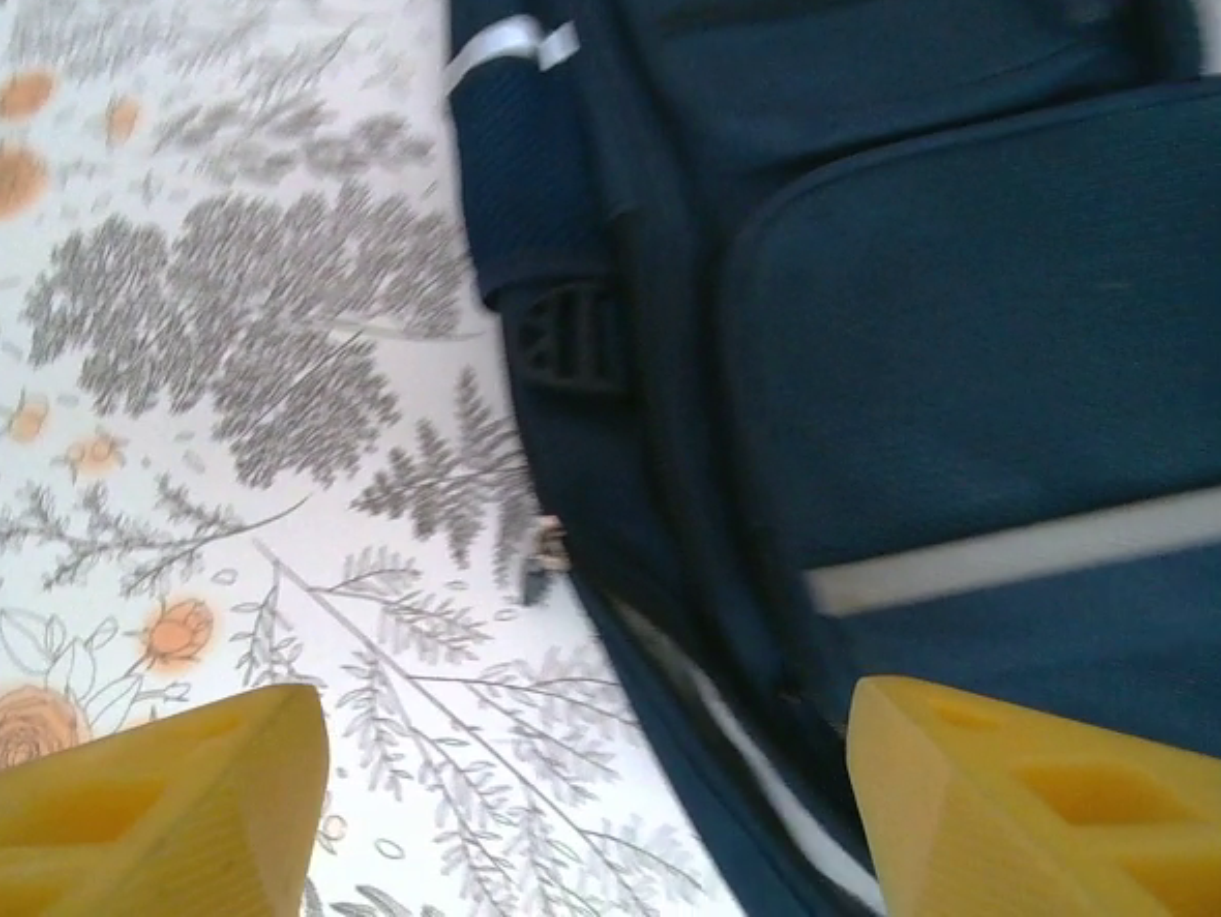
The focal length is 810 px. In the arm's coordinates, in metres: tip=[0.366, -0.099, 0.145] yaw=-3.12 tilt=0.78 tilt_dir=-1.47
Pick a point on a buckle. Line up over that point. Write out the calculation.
Buckle: at (566, 336)
Going straight down, the gripper lands at: (625, 703)
Error right in the image ≈ -0.013 m
Error up in the image ≈ 0.091 m
Image right, in the arm's axes = (cos(yaw), sin(yaw)) = (cos(-3.12), sin(-3.12)) = (-1.000, -0.022)
Image up, in the arm's axes = (-sin(yaw), cos(yaw)) = (0.022, -1.000)
Move = error right × image right + error up × image up = -0.013 × (-1.000, -0.022) + 0.091 × (0.022, -1.000) = (0.015, -0.091) m
Target = tip + move = (0.366, -0.099) + (0.015, -0.091) = (0.381, -0.190) m
Distance to move = √(0.015² + (-0.091)²) = 0.092 m
Already lined up (within 0.02 m)? 0.092 ≥ 0.02, so no
